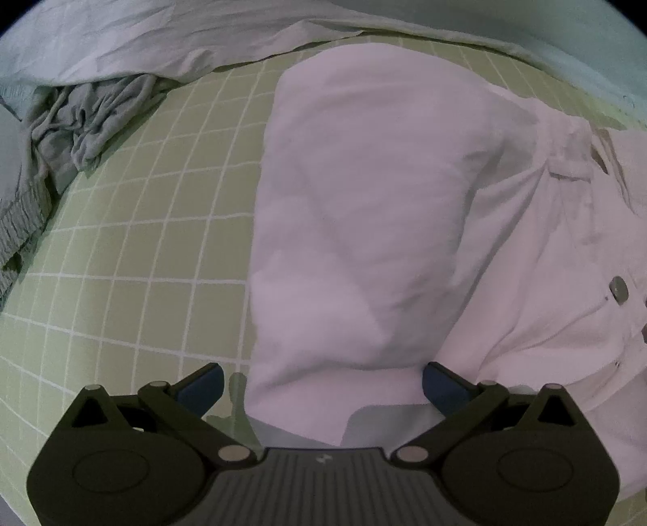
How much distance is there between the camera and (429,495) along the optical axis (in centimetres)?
4.6

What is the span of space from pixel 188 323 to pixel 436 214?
14.2 centimetres

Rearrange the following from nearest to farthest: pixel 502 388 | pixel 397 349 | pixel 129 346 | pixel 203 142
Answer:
pixel 502 388 < pixel 397 349 < pixel 129 346 < pixel 203 142

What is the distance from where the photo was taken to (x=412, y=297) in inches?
4.25

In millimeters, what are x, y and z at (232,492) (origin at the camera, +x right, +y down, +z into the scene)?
(-18, 38, 47)

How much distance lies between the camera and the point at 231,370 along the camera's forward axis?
15.3 cm

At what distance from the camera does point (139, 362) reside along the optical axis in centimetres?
15.8

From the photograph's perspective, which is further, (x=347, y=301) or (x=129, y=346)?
(x=129, y=346)

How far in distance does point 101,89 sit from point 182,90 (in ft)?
0.365

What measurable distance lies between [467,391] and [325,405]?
5.6cm

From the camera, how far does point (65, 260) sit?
0.625ft

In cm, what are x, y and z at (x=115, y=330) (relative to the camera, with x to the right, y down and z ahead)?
(-14.0, 2.4, 16.6)

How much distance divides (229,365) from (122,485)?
114 millimetres

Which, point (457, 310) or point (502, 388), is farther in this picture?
point (457, 310)

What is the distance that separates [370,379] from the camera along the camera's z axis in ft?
0.393

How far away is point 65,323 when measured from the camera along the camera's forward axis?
172 millimetres

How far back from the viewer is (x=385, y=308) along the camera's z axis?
109mm

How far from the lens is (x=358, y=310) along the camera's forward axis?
0.367 feet

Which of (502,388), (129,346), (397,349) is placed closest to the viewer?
(502,388)

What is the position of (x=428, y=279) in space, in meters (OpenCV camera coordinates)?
(0.038, -0.005, 0.107)

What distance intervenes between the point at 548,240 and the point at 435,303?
83mm

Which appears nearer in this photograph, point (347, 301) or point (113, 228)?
point (347, 301)
